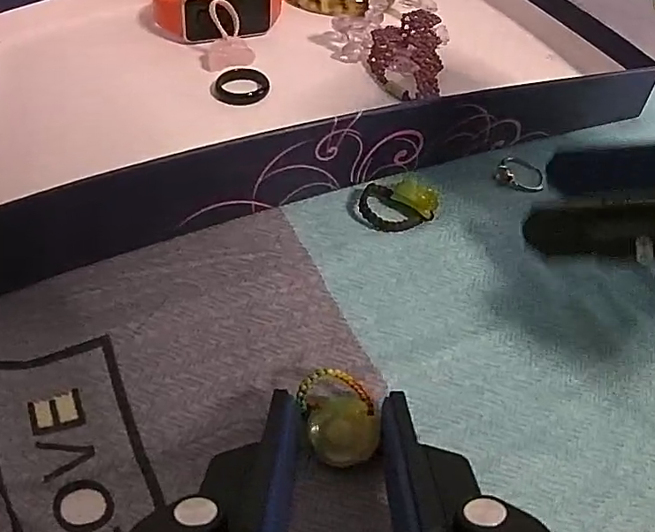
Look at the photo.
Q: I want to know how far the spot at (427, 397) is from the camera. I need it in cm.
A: 13.6 cm
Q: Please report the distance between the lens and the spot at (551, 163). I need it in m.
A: 0.173 m
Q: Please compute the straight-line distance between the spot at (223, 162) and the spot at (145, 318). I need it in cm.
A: 4.8 cm
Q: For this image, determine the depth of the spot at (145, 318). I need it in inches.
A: 5.6 in
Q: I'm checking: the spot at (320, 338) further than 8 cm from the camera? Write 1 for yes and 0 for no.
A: 1
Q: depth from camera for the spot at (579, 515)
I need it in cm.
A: 11.6 cm
